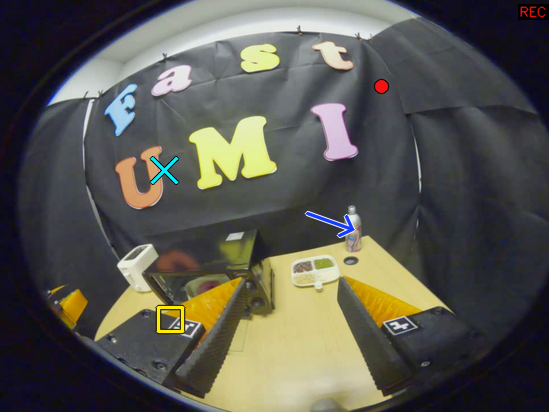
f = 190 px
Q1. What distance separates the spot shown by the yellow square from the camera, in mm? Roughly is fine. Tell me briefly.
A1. Approximately 68 millimeters.

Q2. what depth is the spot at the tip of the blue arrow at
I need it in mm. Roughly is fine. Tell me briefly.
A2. About 603 millimeters from the camera.

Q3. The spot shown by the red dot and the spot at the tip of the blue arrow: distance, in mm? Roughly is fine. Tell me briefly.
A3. Somewhere around 842 millimeters.

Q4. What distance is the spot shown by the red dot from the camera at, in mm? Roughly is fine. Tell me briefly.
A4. Depth: 617 millimeters.

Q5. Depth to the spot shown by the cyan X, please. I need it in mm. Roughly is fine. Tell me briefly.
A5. Somewhere near 703 millimeters.

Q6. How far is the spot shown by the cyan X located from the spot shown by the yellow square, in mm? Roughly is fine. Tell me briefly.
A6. Around 813 millimeters, point to point.

